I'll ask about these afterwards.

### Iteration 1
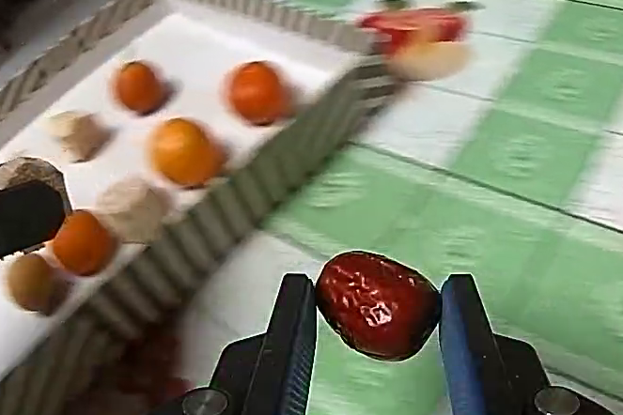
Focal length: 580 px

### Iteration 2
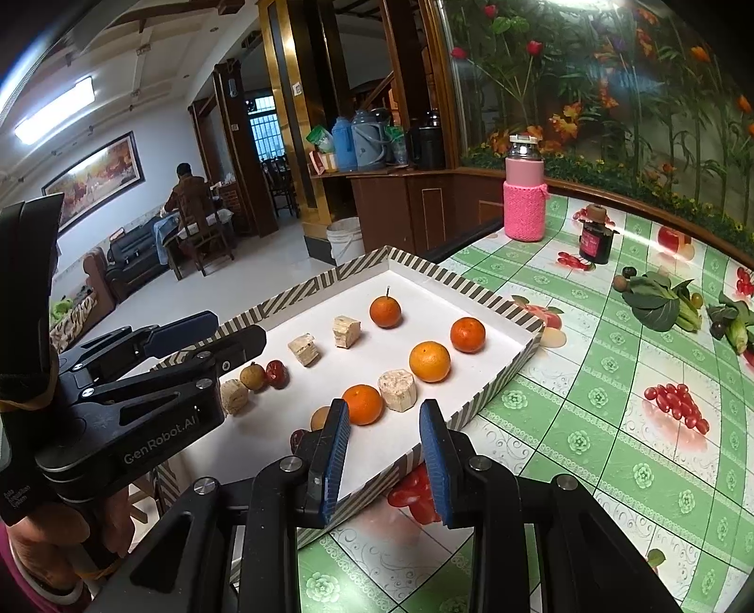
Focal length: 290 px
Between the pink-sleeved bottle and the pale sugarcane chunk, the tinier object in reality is the pale sugarcane chunk.
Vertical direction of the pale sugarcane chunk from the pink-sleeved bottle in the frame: down
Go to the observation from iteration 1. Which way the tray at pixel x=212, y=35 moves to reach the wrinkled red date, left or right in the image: right.
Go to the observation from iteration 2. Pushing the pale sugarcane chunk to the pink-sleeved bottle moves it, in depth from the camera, farther
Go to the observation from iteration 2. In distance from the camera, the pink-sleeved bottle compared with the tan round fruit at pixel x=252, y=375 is farther.
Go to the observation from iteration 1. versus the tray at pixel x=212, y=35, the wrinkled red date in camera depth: closer
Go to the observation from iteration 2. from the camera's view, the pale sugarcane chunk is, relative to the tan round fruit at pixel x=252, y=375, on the right.
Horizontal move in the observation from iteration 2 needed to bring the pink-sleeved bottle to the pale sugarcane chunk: left.
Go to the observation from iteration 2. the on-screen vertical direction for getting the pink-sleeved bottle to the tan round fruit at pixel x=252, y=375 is down
